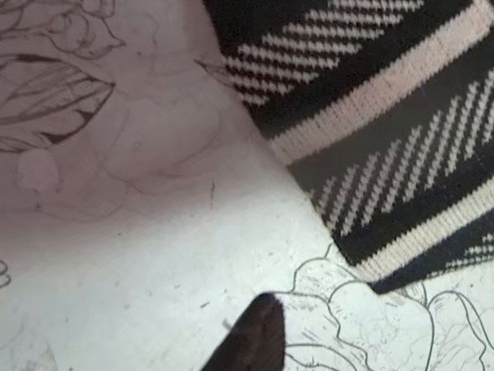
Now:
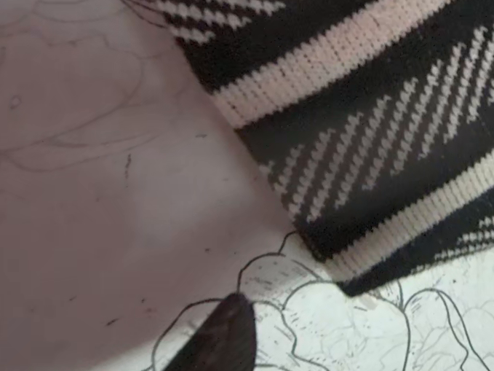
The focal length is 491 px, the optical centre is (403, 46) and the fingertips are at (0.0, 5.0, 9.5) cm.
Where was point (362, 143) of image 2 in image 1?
[380, 176]
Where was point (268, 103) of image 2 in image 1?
[309, 147]
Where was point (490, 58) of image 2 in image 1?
[483, 107]
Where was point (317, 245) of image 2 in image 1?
[349, 254]
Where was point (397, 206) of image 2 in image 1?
[410, 225]
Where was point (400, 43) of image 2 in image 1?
[407, 99]
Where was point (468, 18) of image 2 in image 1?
[464, 76]
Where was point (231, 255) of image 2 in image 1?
[288, 258]
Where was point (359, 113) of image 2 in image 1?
[377, 153]
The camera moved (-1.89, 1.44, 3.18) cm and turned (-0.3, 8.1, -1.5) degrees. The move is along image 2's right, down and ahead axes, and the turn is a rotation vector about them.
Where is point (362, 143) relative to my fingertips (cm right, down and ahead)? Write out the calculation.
Same point in image 1: (380, 176)
Lens distortion: small
With the camera's turn undone = (380, 176) rotated by (0.3, -8.1, 1.5) degrees = (306, 174)
Parallax in x = 306 − 362 = -56 px
Pixels from centre = 306 − 403 = -97 px
Depth = (focal length × move right − pixels from centre × move ahead) ÷ parallax = (491 × (-1.89) − (-97) × 3.18) ÷ (-56) = (-927.99 − (-308.46)) ÷ (-56) = -619.53 ÷ (-56) = 11.1 cm
Right of the camera ≈ -0.9 cm
Down from the camera ≈ 2.0 cm
From the fingertips = (right, down, depth) − fingertips = (-0.9, 2.0, 11.1) − (0.0, 5.0, 9.5) = (-0.9, -3.0, 1.6) cm
Is that point where the fingertips would close? no
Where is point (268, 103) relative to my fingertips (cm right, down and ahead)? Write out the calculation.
Same point in image 1: (309, 147)
Lens distortion: small, but non-square pixels can throw off triangulation
Estimated depth ≈ 10.6 cm
Right of the camera = (x − centre x) × depth ÷ focal length = (268 − 403) × 10.6 ÷ 491 = -2.9 cm
Down from the camera = (y − centre y) × depth ÷ focal length = (103 − 46) × 10.6 ÷ 491 = 1.2 cm
From the fingertips = (right, down, depth) − fingertips = (-2.9, 1.2, 10.6) − (0.0, 5.0, 9.5) = (-2.9, -3.8, 1.1) cm
Is that point where the fingertips would close? no
